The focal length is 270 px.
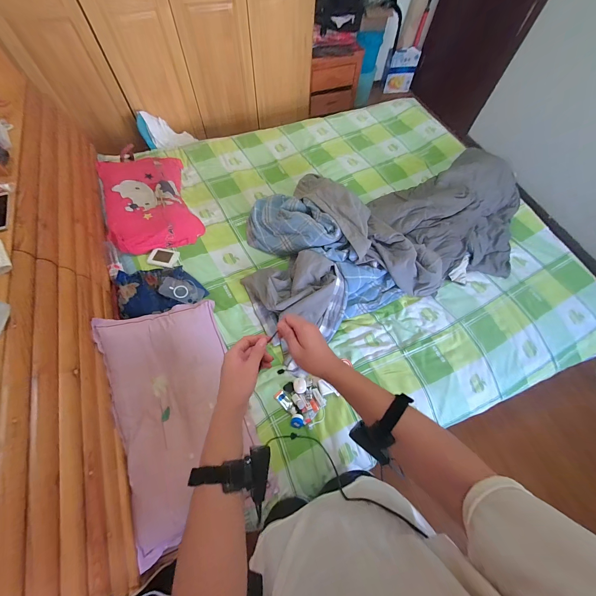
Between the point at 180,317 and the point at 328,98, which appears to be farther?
the point at 328,98

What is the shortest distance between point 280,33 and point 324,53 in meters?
0.545

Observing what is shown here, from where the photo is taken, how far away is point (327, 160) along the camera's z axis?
1.594m

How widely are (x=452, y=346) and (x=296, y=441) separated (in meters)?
0.750

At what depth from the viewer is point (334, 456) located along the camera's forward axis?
91.5cm

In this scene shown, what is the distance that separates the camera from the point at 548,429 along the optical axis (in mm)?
1448

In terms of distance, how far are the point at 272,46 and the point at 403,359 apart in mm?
1947

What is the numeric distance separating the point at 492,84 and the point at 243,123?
72.64 inches

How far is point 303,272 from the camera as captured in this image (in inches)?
42.89

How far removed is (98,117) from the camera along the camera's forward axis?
162.2 centimetres

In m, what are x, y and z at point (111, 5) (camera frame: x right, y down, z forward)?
(-0.876, -1.374, 1.277)

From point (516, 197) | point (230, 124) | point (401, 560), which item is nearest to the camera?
point (401, 560)

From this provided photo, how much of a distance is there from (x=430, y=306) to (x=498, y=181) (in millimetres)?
778

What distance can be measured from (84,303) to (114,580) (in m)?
0.777

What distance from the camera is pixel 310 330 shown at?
471 mm

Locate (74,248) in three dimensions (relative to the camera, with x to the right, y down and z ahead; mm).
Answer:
(-825, -184, 1001)

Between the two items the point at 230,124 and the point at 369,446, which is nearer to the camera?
the point at 369,446

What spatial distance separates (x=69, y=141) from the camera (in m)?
1.251

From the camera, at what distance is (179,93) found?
66.84 inches

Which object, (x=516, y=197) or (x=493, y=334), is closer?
(x=493, y=334)

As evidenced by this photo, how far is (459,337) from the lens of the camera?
1164 millimetres

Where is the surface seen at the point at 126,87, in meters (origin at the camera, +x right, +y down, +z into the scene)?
(-0.991, -1.218, 1.573)

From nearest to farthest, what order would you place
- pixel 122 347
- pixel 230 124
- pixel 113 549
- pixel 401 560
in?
pixel 401 560, pixel 113 549, pixel 122 347, pixel 230 124
